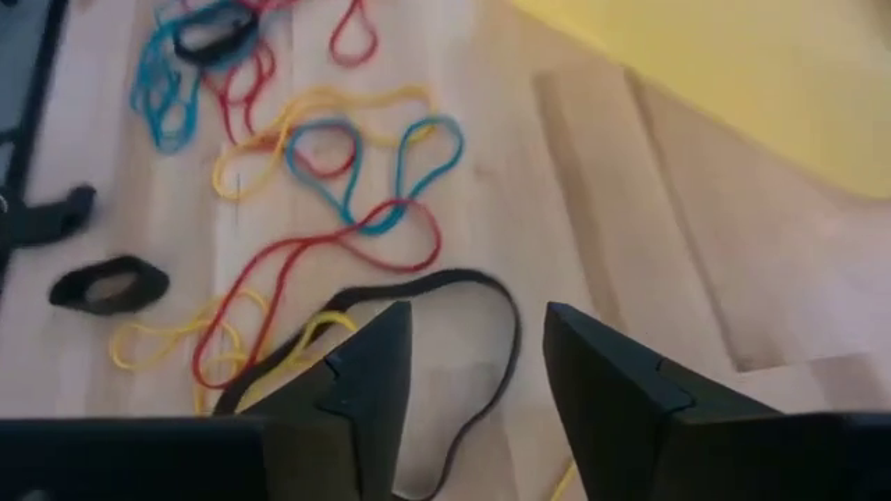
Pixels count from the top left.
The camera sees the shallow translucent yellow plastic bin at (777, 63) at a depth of 7.9 in.
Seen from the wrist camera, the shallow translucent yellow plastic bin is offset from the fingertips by 5.4 in to the right.
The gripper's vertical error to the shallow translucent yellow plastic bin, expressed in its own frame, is 2.4 in up.
